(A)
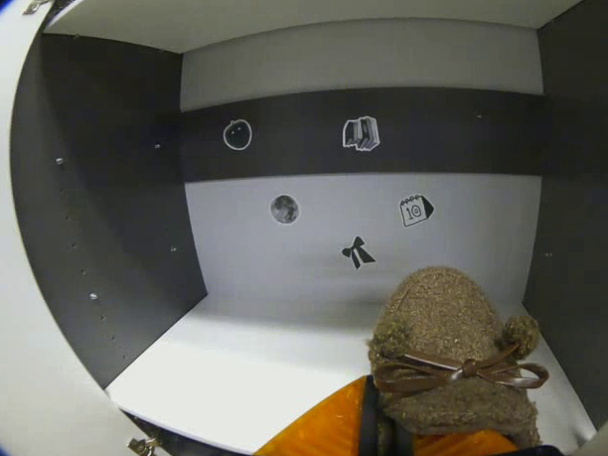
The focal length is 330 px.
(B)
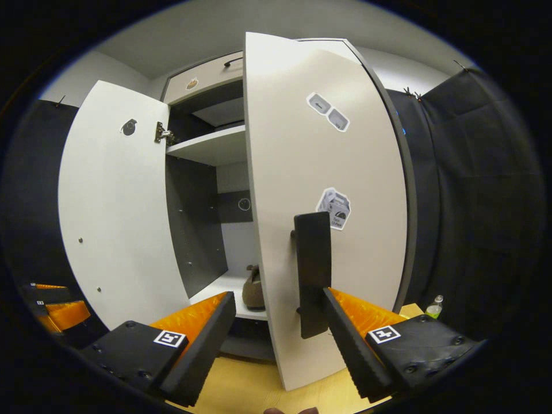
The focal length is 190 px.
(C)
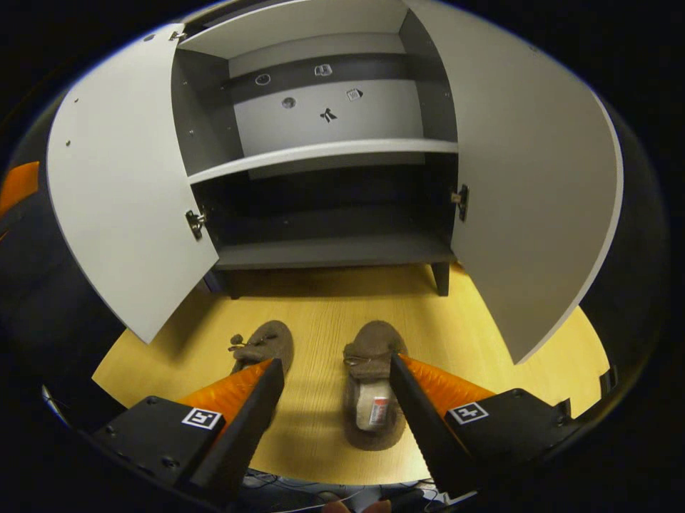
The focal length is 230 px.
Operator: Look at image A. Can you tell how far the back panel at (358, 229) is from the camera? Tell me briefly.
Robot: About 41.8cm.
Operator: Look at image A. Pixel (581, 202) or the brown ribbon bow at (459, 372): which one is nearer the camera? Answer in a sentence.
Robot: It looks like the brown ribbon bow at (459, 372) is nearer.
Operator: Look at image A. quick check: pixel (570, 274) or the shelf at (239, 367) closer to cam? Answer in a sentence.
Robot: Pixel (570, 274) is the nearer one.
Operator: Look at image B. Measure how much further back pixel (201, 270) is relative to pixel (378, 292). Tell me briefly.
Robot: Looks like 25.7cm.
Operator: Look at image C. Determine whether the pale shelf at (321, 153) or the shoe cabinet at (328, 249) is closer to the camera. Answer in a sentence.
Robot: The pale shelf is closer.
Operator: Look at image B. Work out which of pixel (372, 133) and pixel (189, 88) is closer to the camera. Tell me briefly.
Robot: Pixel (372, 133), I think.
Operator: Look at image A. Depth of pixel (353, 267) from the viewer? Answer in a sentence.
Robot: Its depth is about 43.7cm.
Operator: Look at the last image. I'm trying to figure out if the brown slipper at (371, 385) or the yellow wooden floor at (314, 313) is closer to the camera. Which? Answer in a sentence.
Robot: The nearer one is the brown slipper.
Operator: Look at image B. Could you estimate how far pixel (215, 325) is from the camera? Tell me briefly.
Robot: About 8.7cm.
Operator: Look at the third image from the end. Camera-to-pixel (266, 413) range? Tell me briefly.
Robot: 25.6cm, roughly.
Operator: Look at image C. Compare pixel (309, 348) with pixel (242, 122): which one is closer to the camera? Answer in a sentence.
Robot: Pixel (309, 348) sits closer.
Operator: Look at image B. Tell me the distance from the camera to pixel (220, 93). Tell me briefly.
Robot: About 37.0cm from the camera.
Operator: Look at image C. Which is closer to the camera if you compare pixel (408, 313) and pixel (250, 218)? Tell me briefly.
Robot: Pixel (408, 313), I think.
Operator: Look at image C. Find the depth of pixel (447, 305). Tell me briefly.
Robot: Estimated at 42.8cm.
